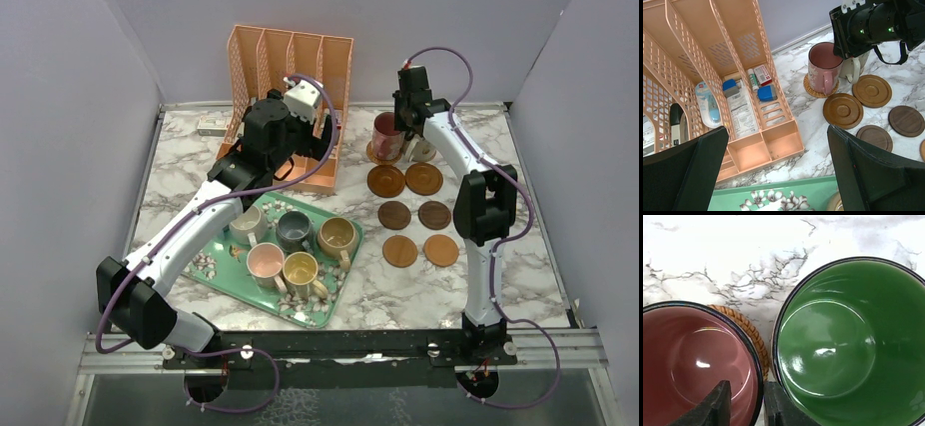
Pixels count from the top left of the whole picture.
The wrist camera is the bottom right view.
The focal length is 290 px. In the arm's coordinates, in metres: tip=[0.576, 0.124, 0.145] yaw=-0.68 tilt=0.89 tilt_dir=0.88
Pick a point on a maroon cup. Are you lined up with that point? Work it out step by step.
Maroon cup: pixel (675, 371)
Going straight down, the gripper lands at: (748, 374)
Gap right in the picture ≈ -0.058 m
Gap up in the picture ≈ 0.003 m
Picture right, in the arm's axes = (cos(yaw), sin(yaw)) = (cos(-0.68), sin(-0.68)) = (0.778, -0.629)
Picture up, in the arm's axes = (-sin(yaw), cos(yaw)) = (0.629, 0.778)
Move = gap right × picture right + gap up × picture up = -0.058 × (0.778, -0.629) + 0.003 × (0.629, 0.778) = (-0.043, 0.039) m
Goal = tip + move = (0.576, 0.124) + (-0.043, 0.039) = (0.533, 0.163) m
Distance to move = √((-0.043)² + 0.039²) = 0.058 m
Lined up (within 0.02 m)? 0.058 ≥ 0.02, so no
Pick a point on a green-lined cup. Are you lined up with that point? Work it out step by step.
Green-lined cup: pixel (864, 342)
Going straight down, the gripper lands at: (748, 374)
Gap right in the picture ≈ 0.104 m
Gap up in the picture ≈ 0.027 m
Picture right, in the arm's axes = (cos(yaw), sin(yaw)) = (cos(-0.68), sin(-0.68)) = (0.778, -0.629)
Picture up, in the arm's axes = (-sin(yaw), cos(yaw)) = (0.629, 0.778)
Move = gap right × picture right + gap up × picture up = 0.104 × (0.778, -0.629) + 0.027 × (0.629, 0.778) = (0.098, -0.044) m
Goal = tip + move = (0.576, 0.124) + (0.098, -0.044) = (0.674, 0.080) m
Distance to move = √(0.098² + (-0.044)²) = 0.107 m
Lined up (within 0.02 m)? 0.107 ≥ 0.02, so no
